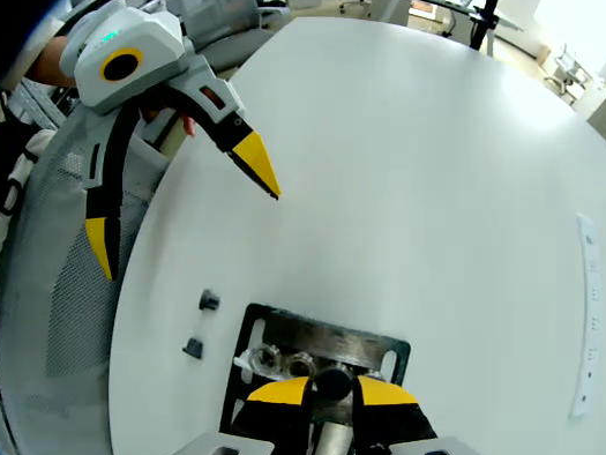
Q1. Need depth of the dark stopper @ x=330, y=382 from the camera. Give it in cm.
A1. Approx. 11.3 cm.

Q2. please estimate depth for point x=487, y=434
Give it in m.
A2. Approx. 0.118 m.

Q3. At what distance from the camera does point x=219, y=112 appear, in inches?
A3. Approx. 5.8 in.

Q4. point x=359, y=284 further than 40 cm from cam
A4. Nope.

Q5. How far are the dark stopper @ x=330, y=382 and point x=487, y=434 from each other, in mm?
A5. Approx. 195 mm.

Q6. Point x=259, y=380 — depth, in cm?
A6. Approx. 16.8 cm.

